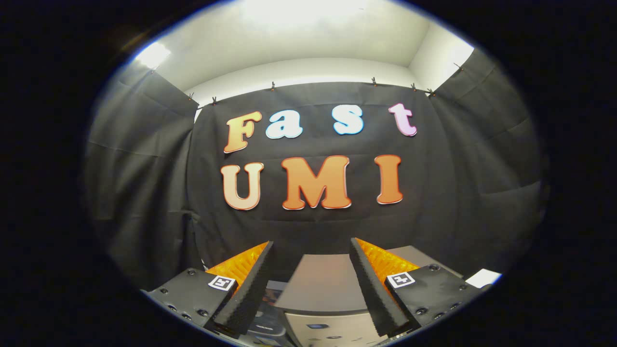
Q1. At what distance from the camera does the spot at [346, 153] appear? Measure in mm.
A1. 854 millimetres

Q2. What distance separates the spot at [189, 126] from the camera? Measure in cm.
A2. 92.3 centimetres

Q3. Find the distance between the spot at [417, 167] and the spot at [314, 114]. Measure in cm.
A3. 75.2 centimetres

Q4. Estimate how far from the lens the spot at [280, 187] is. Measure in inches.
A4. 34.2 inches

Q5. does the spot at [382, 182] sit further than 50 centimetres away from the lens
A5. Yes

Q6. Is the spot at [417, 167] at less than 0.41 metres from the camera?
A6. No

